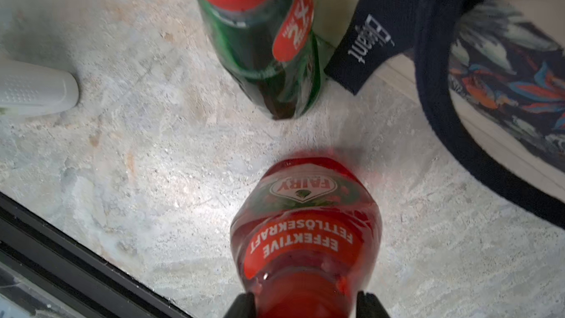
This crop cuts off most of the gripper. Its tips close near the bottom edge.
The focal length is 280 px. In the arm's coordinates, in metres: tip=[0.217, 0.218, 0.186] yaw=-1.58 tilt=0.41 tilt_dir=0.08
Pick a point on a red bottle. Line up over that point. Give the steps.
Red bottle: at (305, 224)
Going straight down, the gripper lands at: (302, 310)
Error right in the image ≈ 0.001 m
Error up in the image ≈ 0.021 m
Image right, in the arm's axes = (cos(yaw), sin(yaw)) = (cos(-1.58), sin(-1.58)) = (-0.009, -1.000)
Image up, in the arm's axes = (-sin(yaw), cos(yaw)) = (1.000, -0.009)
Move = error right * image right + error up * image up = 0.001 * (-0.009, -1.000) + 0.021 * (1.000, -0.009) = (0.021, -0.001) m
Target = tip + move = (0.217, 0.218) + (0.021, -0.001) = (0.238, 0.217) m
Distance to move = sqrt(0.021^2 + (-0.001)^2) = 0.021 m
Lined up before the move (within 0.02 m)? 0.021 >= 0.02, so no
